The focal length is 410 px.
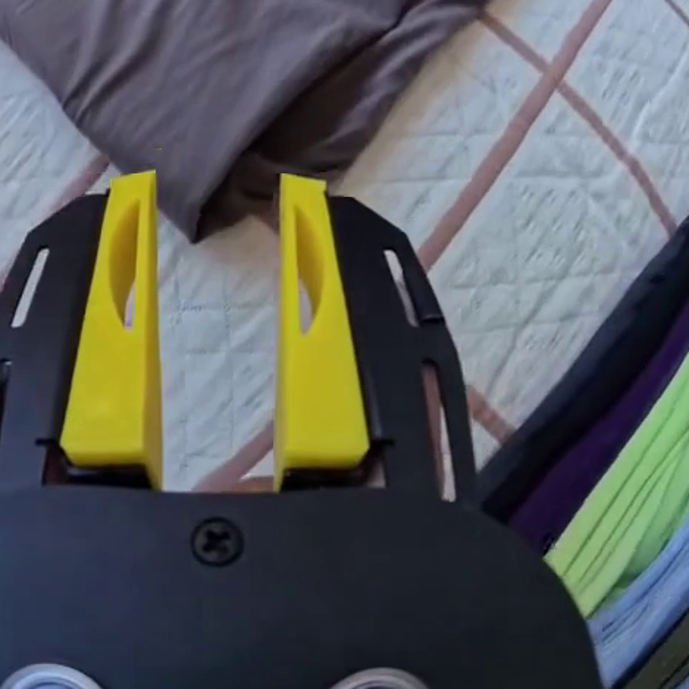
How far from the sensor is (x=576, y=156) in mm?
202

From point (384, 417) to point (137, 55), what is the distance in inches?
8.31

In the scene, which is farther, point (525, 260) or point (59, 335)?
point (525, 260)

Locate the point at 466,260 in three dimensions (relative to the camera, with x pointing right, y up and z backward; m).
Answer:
(0.062, 0.039, -0.203)

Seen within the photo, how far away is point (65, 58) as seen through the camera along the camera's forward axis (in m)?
0.147

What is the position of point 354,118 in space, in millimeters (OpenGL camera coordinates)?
(9, 107, -181)

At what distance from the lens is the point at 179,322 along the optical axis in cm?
18.7

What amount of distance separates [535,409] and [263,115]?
0.208 m

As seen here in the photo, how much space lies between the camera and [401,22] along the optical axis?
175 mm

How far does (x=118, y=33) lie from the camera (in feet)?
0.502

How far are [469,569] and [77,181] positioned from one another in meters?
0.220

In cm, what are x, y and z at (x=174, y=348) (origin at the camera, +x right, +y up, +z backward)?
(-8.1, -0.4, -18.9)

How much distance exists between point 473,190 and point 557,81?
0.298 ft

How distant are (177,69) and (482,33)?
0.172m

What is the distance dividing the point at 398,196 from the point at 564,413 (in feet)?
0.467

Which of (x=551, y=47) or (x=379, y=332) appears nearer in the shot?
(x=379, y=332)

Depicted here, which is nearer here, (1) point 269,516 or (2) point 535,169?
(1) point 269,516

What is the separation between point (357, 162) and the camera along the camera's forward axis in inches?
7.36

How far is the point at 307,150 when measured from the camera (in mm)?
179

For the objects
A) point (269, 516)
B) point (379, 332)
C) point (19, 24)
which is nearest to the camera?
point (269, 516)

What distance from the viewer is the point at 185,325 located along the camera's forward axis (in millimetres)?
187

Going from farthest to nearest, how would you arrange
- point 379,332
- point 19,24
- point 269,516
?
point 19,24 > point 379,332 > point 269,516

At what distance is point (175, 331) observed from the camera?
0.187 meters
